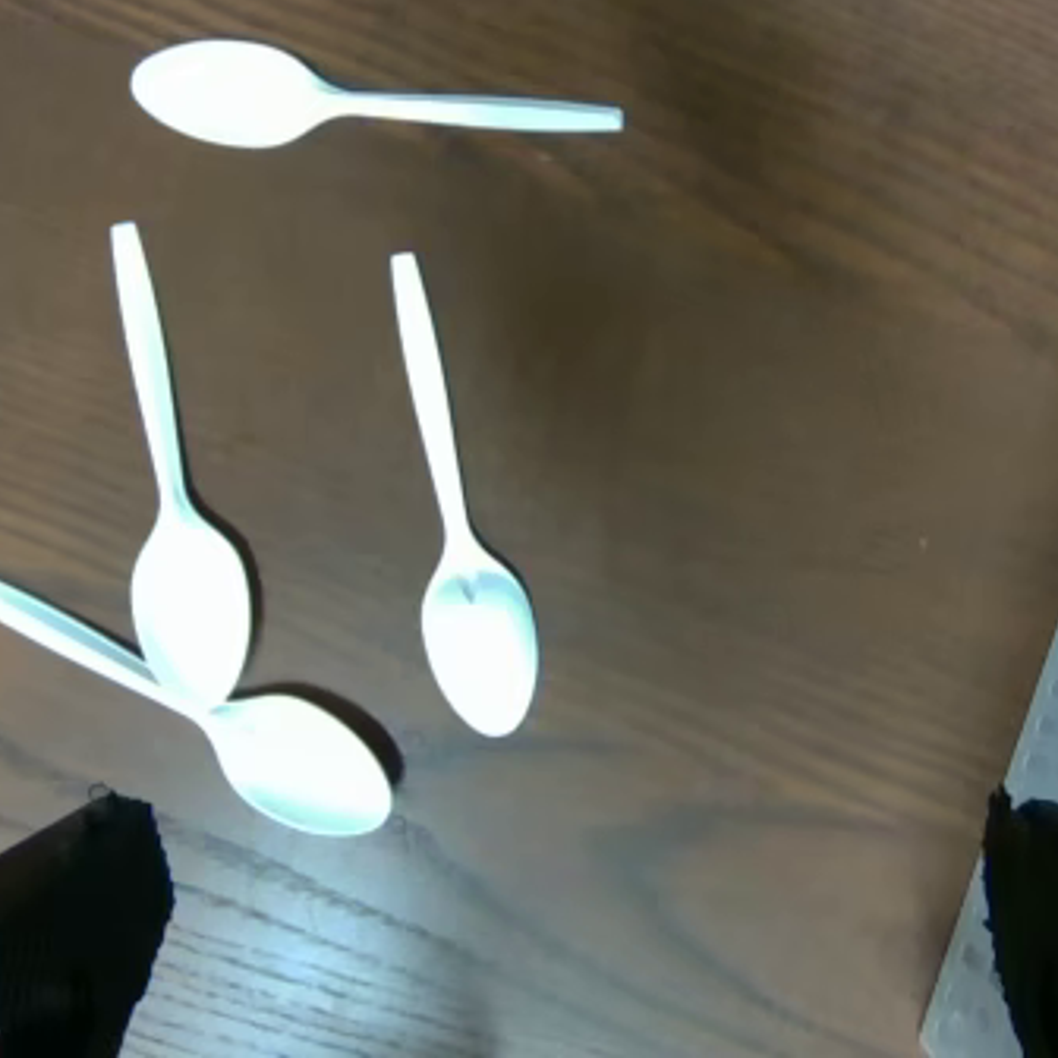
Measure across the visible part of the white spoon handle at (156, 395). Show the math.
Physical size ≈ 10.1 cm
Edge pixels: (122, 224), (178, 505)
Size in pixels = √((178 - 122)² + (505 - 224)²) = 287 px
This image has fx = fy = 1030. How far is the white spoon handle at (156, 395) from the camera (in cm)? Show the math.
Distance from the camera = focal length × physical size / size in pixels = 1030 × 10.1 / 287 = 36.2 cm
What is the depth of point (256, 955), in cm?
33.5
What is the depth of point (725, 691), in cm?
35.7
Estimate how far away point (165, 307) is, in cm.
35.3
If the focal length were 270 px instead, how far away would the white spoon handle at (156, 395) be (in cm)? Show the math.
Distance from the camera = focal length × physical size / size in pixels = 270 × 10.1 / 287 = 9.5 cm
